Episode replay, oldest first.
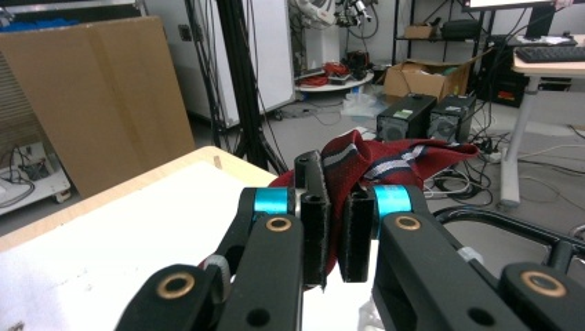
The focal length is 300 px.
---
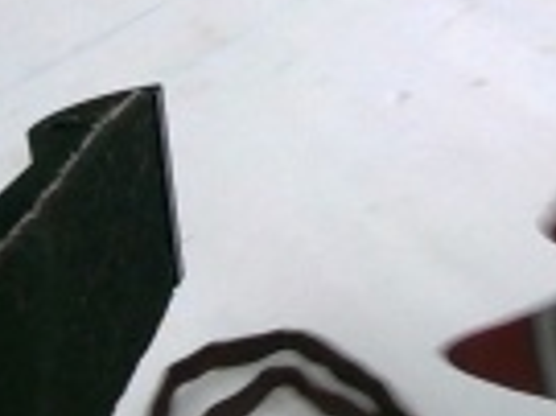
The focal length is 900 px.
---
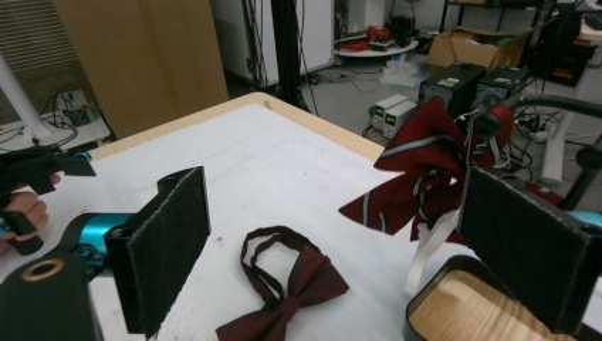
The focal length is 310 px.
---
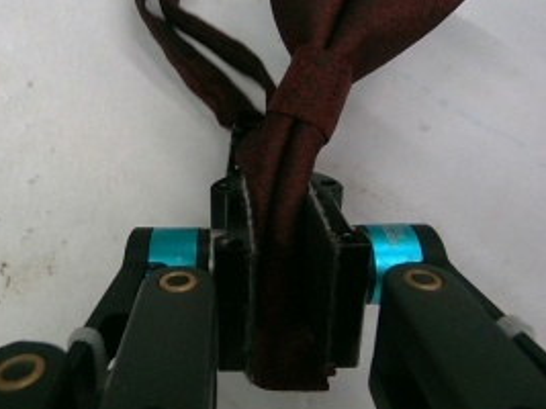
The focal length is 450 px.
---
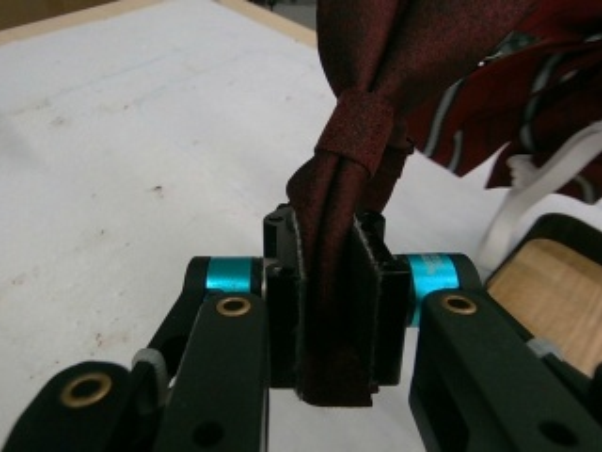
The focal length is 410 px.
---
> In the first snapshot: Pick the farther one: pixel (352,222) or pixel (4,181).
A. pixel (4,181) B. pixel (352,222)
A. pixel (4,181)
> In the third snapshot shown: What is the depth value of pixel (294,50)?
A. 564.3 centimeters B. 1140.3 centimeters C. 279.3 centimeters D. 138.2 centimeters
D. 138.2 centimeters
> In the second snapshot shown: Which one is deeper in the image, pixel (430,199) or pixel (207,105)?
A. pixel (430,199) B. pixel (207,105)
B. pixel (207,105)
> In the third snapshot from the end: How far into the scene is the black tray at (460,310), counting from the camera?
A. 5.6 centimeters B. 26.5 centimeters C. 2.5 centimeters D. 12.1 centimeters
B. 26.5 centimeters
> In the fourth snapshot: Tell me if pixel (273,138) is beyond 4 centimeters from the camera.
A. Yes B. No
A. Yes
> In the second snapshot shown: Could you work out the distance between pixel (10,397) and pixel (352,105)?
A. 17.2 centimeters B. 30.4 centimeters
B. 30.4 centimeters
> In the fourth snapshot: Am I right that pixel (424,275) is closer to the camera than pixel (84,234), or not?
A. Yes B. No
A. Yes
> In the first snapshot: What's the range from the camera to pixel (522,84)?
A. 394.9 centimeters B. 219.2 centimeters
B. 219.2 centimeters
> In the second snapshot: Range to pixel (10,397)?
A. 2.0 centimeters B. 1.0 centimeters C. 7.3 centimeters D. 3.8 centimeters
C. 7.3 centimeters
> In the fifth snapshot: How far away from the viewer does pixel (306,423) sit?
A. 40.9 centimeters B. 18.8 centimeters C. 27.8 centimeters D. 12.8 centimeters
B. 18.8 centimeters
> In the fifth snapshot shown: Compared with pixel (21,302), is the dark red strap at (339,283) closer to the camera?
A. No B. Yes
B. Yes
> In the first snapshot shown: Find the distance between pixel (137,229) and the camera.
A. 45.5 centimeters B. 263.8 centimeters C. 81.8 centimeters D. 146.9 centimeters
A. 45.5 centimeters
